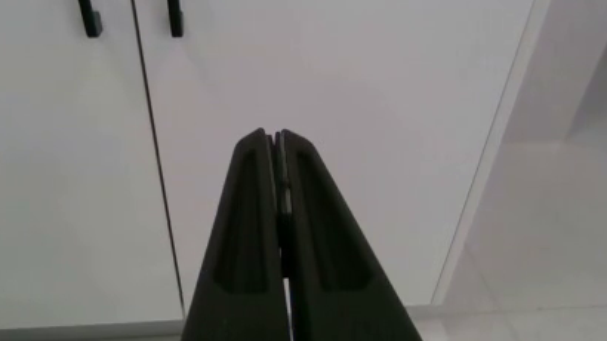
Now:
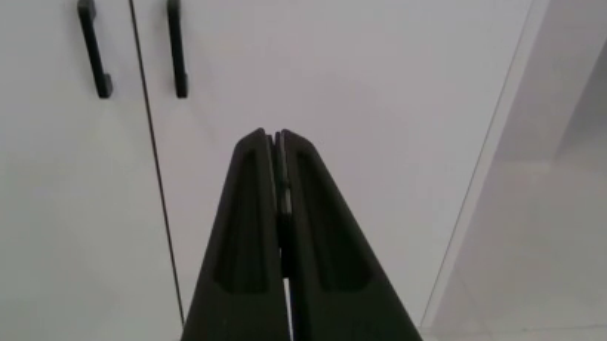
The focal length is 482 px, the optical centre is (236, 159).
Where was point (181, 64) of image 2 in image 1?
[176, 0]
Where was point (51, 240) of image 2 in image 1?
[40, 206]
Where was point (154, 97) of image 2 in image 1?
[147, 35]
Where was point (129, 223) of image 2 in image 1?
[123, 186]
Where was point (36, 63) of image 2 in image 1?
[20, 0]
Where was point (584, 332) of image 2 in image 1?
[603, 310]
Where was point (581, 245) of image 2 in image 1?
[597, 222]
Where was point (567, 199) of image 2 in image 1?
[581, 177]
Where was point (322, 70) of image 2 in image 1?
[327, 11]
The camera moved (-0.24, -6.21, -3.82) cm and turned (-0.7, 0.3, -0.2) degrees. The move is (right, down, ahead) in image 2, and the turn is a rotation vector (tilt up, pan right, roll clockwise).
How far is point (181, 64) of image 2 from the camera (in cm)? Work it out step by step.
Same point in image 1: (176, 0)
Lens distortion: small
Without the rotation = (176, 0) rotated by (0.7, -0.3, 0.2) degrees = (174, -7)
Disparity in y = -7 - 64 = -71 px
Pixels from centre = -7 - 159 = -166 px
Depth = (focal length * move down - pixels from centre * move ahead) / disparity = (482 * (-6.21) - (-166) * (-3.82)) / (-71) = (-2993.22 - 634.12) / (-71) = -3627.34 / (-71) = 51.1 cm
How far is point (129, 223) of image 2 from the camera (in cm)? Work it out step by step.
Same point in image 1: (123, 186)
Lens distortion: small
Without the rotation = (123, 186) rotated by (0.7, -0.3, 0.2) degrees = (120, 180)
Disparity in y = 180 - 223 = -43 px
Pixels from centre = 180 - 159 = 21 px
Depth = (focal length * move down - pixels from centre * move ahead) / disparity = (482 * (-6.21) - 21 * (-3.82)) / (-43) = (-2993.22 - (-80.22)) / (-43) = -2913 / (-43) = 67.7 cm
